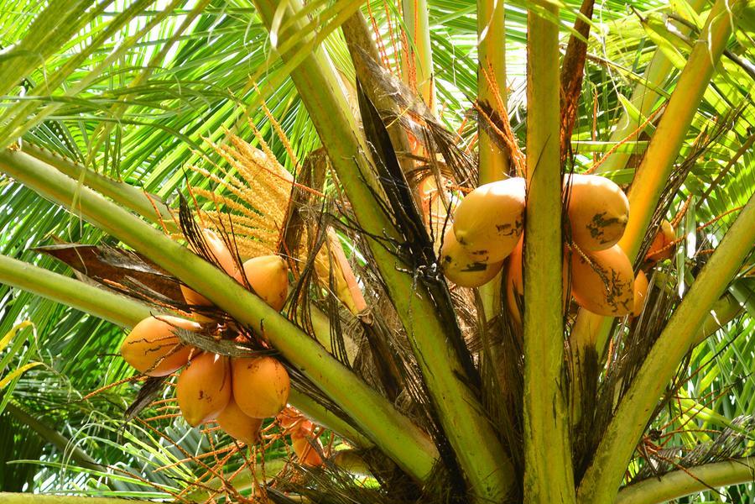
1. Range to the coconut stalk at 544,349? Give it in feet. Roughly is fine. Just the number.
11
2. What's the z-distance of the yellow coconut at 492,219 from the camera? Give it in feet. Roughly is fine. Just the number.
10
